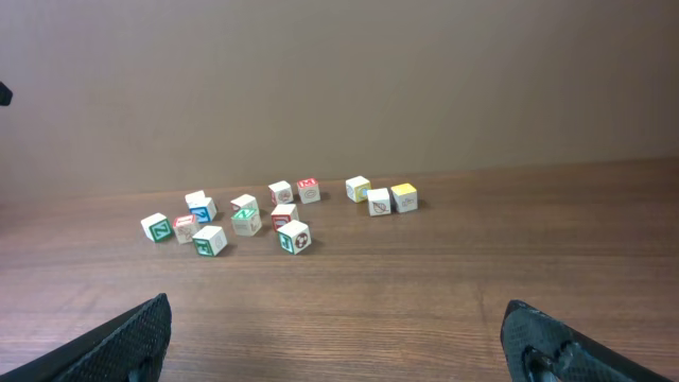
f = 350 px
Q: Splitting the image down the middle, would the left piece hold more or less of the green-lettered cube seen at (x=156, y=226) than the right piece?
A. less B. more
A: B. more
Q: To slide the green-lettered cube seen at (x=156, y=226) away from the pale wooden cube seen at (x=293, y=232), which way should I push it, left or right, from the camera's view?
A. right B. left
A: B. left
